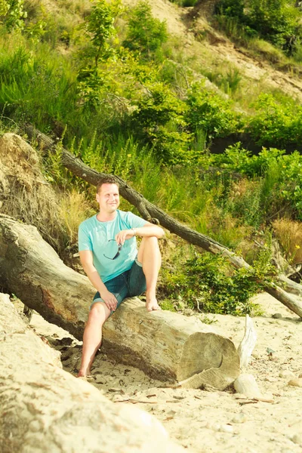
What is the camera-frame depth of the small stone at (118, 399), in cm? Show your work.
Opposite edges: (111, 399), (124, 399)
Actual size across the view ≈ 9.1 cm
Apparent size = 124 − 111 = 13 px
Focal length ≈ 610 px
Distance from the camera = focal length × actual size ÷ apparent size = 610 × 9.1 ÷ 13 = 427.0 cm
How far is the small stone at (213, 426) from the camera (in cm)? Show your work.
Opposite edges: (206, 424), (220, 428)
Actual size across the view ≈ 9.0 cm
Apparent size = √((220 − 206)² + (428 − 424)²) = 15 px
Distance from the camera = focal length × actual size ÷ apparent size = 610 × 9.0 ÷ 15 = 366.0 cm
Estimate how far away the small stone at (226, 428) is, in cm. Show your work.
Opposite edges: (219, 428), (233, 429)
Actual size across the view ≈ 8.6 cm
Apparent size = √((233 − 219)² + (429 − 428)²) = 14 px
Distance from the camera = focal length × actual size ÷ apparent size = 610 × 8.6 ÷ 14 = 374.7 cm
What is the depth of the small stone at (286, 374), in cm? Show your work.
Opposite edges: (278, 374), (293, 374)
Actual size across the view ≈ 12.7 cm
Apparent size = 293 − 278 = 15 px
Distance from the camera = focal length × actual size ÷ apparent size = 610 × 12.7 ÷ 15 = 516.5 cm
